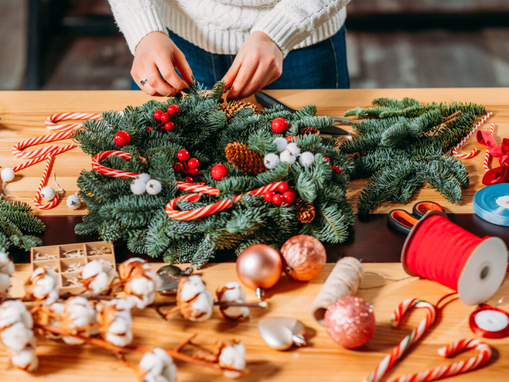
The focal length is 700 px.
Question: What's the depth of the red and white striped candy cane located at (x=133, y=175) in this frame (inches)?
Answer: 38.1 inches.

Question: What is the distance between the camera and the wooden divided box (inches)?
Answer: 37.6 inches.

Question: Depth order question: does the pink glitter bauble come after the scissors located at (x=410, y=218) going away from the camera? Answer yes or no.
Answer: No.

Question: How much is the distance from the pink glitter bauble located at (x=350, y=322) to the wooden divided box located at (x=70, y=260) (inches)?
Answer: 15.4 inches.

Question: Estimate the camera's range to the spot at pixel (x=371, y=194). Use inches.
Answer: 41.1 inches.

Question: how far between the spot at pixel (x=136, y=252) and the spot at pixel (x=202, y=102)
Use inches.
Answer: 10.5 inches.

